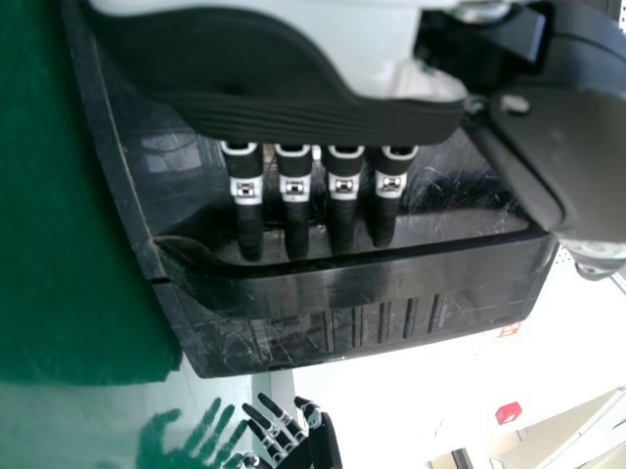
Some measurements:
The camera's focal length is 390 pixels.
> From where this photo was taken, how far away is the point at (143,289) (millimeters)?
Somewhere near 191 mm.
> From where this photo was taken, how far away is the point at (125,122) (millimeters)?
Somewhere near 127 mm.
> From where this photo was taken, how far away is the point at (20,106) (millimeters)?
Somewhere near 97 mm.
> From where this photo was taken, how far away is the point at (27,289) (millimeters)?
Somewhere near 96 mm.
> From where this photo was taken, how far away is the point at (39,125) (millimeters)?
Somewhere near 109 mm.
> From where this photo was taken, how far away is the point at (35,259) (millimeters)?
Somewhere near 102 mm.
